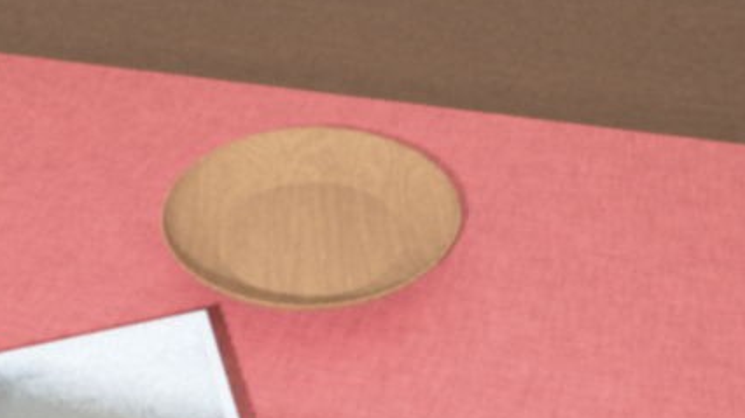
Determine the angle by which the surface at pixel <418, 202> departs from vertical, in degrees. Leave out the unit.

62

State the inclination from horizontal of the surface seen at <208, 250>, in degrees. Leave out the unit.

24

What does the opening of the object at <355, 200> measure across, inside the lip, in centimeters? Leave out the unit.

21.4

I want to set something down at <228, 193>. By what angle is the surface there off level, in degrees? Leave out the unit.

25

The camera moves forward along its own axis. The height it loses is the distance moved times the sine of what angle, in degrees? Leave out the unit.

37

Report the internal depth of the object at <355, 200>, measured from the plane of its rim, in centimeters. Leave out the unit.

2.7

